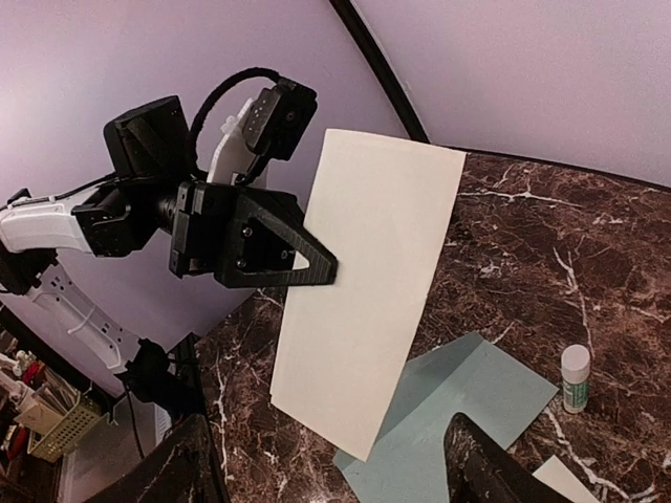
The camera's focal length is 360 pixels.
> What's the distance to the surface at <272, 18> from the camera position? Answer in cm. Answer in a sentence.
I'd say 63.6 cm.
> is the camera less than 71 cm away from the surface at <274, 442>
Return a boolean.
true
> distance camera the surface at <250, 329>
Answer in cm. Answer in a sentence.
The camera is 65.4 cm from the surface at <250, 329>.
